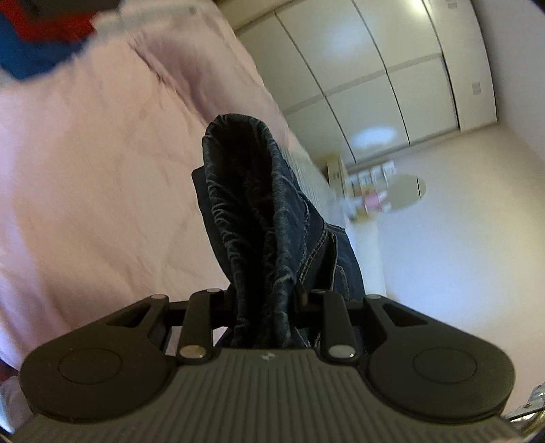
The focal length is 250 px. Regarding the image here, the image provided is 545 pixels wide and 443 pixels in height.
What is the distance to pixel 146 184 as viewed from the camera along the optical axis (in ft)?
1.57

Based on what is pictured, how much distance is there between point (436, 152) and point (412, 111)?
0.46 m

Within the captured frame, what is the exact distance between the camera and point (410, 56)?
5.430ft

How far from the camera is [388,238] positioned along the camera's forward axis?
5.672ft

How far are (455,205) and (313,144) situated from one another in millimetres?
1506

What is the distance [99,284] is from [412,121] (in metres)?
2.70

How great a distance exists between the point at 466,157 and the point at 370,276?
1608 millimetres

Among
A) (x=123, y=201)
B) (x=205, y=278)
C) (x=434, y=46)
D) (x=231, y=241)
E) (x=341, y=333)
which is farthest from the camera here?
(x=434, y=46)

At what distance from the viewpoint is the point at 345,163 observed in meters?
2.53

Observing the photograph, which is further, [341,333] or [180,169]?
[180,169]

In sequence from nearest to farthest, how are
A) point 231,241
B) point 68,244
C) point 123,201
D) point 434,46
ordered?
point 231,241 → point 68,244 → point 123,201 → point 434,46

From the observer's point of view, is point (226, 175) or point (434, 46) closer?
point (226, 175)

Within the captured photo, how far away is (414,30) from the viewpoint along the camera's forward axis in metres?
1.46

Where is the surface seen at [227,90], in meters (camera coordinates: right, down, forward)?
(-0.117, -0.380, 0.685)

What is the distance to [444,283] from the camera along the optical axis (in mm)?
1318

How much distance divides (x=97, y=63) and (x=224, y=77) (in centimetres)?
40.5

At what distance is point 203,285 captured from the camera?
529mm

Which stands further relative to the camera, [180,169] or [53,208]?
[180,169]

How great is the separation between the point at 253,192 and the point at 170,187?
18.32 inches

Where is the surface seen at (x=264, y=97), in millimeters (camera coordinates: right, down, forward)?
(-11, -511, 997)

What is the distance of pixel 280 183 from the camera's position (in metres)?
0.12

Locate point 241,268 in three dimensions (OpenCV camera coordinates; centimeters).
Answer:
(-1.1, 2.3, 11.1)

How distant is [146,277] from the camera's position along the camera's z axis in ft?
1.32
